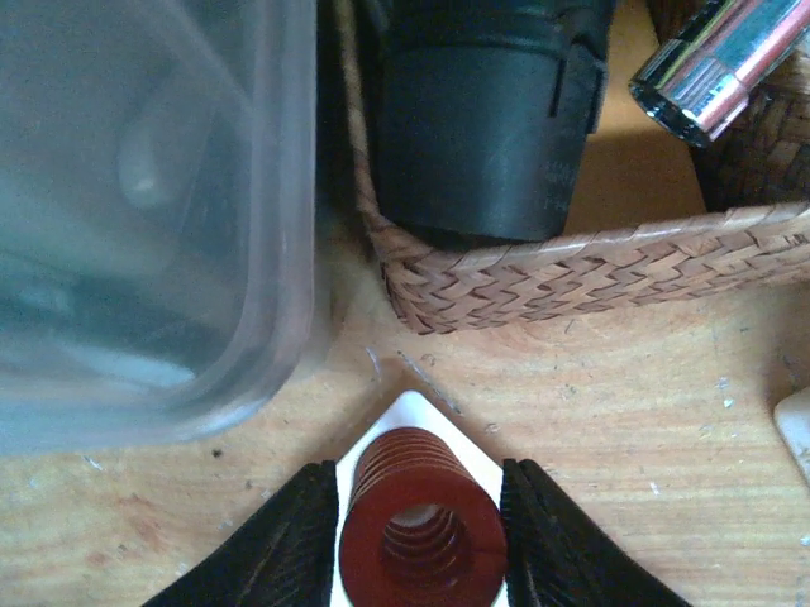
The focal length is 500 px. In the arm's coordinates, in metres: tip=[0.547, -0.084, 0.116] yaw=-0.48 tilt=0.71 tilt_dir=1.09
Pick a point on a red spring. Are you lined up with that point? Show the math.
Red spring: at (423, 543)
Where the gripper would land if it went straight down: (417, 482)
Gap right in the picture ~ 0.002 m
Gap up in the picture ~ -0.012 m
Picture right, in the arm's axes = (cos(yaw), sin(yaw)) = (cos(-0.48), sin(-0.48)) = (0.887, -0.462)
Picture up, in the arm's axes = (-sin(yaw), cos(yaw)) = (0.462, 0.887)
Move = gap right * picture right + gap up * picture up = 0.002 * (0.887, -0.462) + (-0.012) * (0.462, 0.887) = (-0.004, -0.012) m
Target = tip + move = (0.547, -0.084) + (-0.004, -0.012) = (0.543, -0.096) m
Length of the move = sqrt((-0.004)**2 + (-0.012)**2) = 0.013 m
Lined up (within 0.02 m)? 0.013 < 0.02, so yes
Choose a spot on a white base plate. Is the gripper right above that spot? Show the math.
White base plate: at (411, 410)
Where the gripper would land if it went straight down: (417, 482)
Gap right in the picture ~ -0.003 m
Gap up in the picture ~ 0.019 m
Picture right, in the arm's axes = (cos(yaw), sin(yaw)) = (cos(-0.48), sin(-0.48)) = (0.887, -0.462)
Picture up, in the arm's axes = (-sin(yaw), cos(yaw)) = (0.462, 0.887)
Move = gap right * picture right + gap up * picture up = -0.003 * (0.887, -0.462) + 0.019 * (0.462, 0.887) = (0.006, 0.018) m
Target = tip + move = (0.547, -0.084) + (0.006, 0.018) = (0.553, -0.066) m
Length of the move = sqrt(0.006**2 + 0.018**2) = 0.019 m
Lined up (within 0.02 m)? 0.019 < 0.02, so yes
